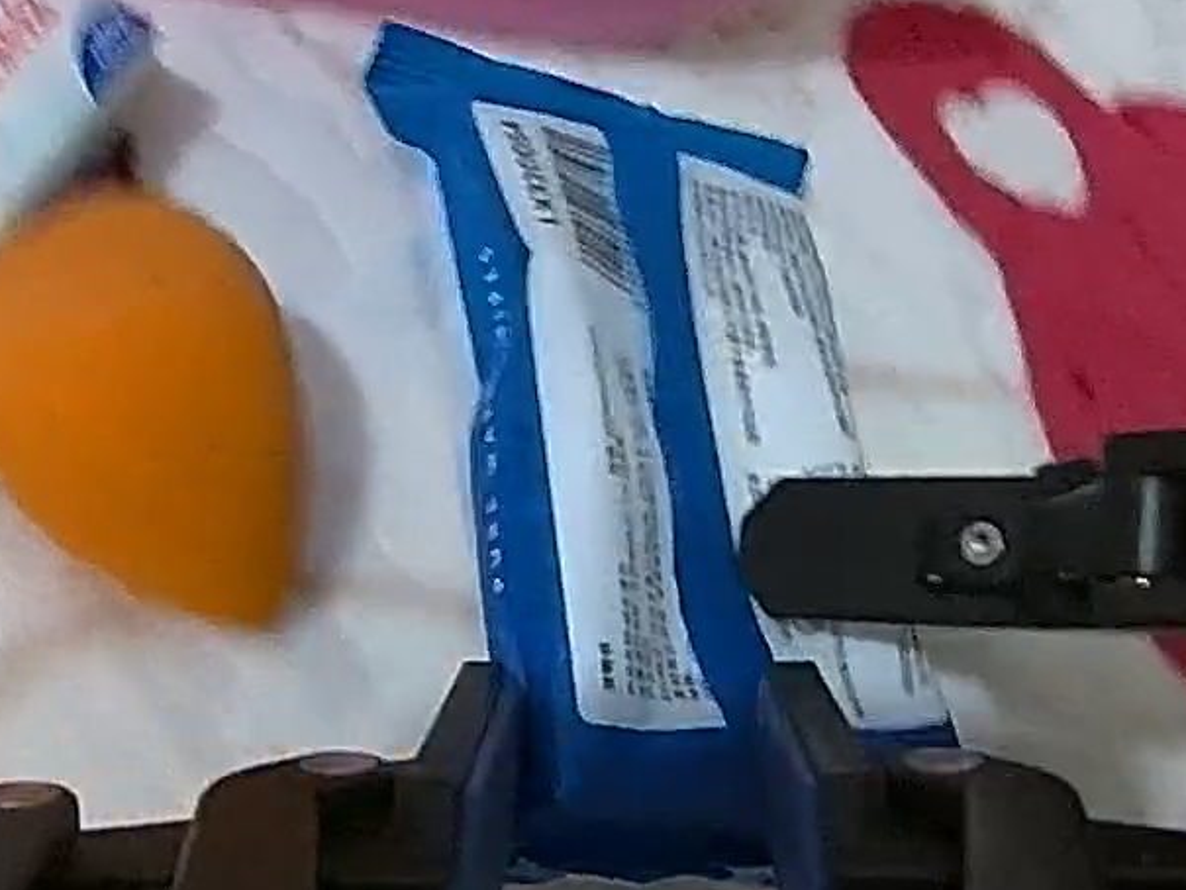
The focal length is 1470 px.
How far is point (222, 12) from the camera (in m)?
0.223
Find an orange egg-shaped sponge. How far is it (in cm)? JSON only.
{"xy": [118, 353], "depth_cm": 15.3}
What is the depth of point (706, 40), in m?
0.281
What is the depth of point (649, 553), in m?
0.174
